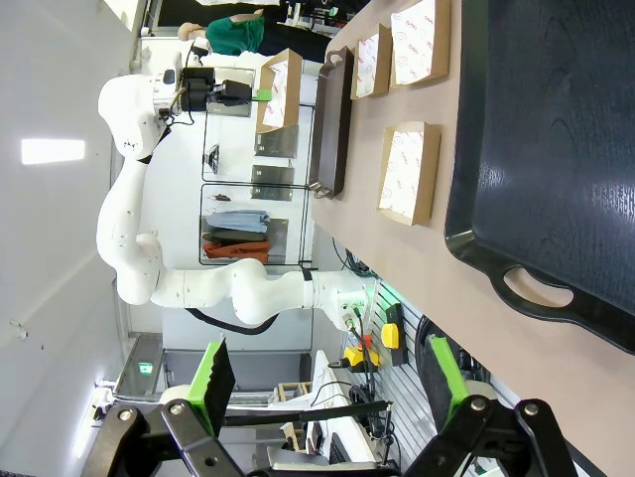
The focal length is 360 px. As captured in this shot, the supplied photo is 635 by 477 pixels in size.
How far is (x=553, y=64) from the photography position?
0.251 metres

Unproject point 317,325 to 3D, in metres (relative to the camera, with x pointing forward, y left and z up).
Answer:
(4.364, 0.064, -0.963)

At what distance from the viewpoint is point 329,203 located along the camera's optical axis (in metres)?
0.965

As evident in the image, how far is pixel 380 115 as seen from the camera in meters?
0.650

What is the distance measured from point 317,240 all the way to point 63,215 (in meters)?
2.835

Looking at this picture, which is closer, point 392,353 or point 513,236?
point 513,236

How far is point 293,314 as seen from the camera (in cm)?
463.8

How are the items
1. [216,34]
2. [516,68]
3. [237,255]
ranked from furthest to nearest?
1. [237,255]
2. [216,34]
3. [516,68]

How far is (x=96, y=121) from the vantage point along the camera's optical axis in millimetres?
2908

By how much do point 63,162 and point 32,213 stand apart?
2.072 ft

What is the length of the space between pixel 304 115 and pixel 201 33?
1.901 m

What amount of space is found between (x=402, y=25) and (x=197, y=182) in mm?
3949

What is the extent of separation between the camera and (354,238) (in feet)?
2.551

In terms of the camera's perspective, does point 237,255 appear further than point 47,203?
Yes

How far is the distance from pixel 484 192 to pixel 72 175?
10.645ft

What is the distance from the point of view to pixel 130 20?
10.559 feet

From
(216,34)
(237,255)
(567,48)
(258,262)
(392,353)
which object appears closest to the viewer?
(567,48)

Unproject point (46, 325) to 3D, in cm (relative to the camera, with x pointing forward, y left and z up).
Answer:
(208.9, 206.5, -58.5)

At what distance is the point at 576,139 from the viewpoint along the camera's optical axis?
0.781 feet

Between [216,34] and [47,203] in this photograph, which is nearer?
[47,203]

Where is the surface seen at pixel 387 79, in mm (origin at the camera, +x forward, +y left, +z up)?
(613, -121, 312)

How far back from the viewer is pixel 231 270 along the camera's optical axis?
98.5cm

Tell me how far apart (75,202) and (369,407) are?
3.097 m
